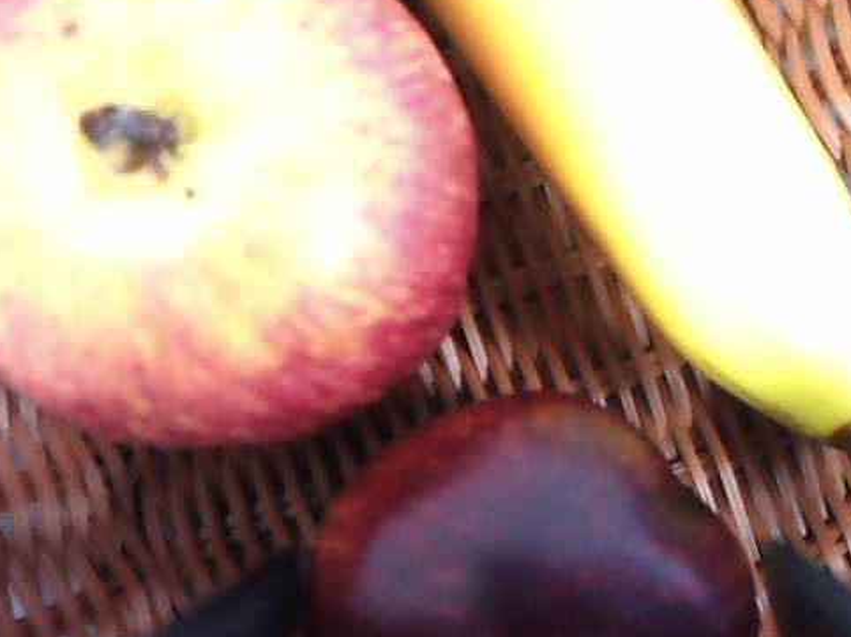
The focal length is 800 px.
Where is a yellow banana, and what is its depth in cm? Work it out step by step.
Position in the image: (664, 159)
Edge pixels: (582, 222), (784, 83)
Apparent size = sqrt((784 - 582)^2 + (222 - 83)^2) = 245 px
Actual size: about 3.5 cm
Depth = focal length * actual size / apparent size = 800 * 3.5 / 245 = 11.4 cm
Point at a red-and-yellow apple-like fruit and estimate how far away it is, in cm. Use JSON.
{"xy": [207, 186], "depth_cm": 8.6}
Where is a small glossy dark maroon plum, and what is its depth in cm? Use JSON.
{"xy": [532, 592], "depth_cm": 9.2}
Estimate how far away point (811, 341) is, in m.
0.114
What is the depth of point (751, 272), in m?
0.114
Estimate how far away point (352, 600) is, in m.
0.095
